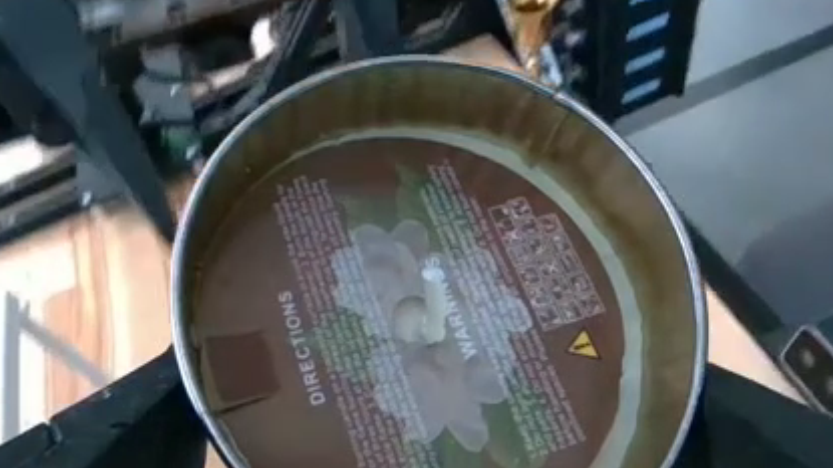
fingertips → the brown printed label at 412,336: 13 millimeters
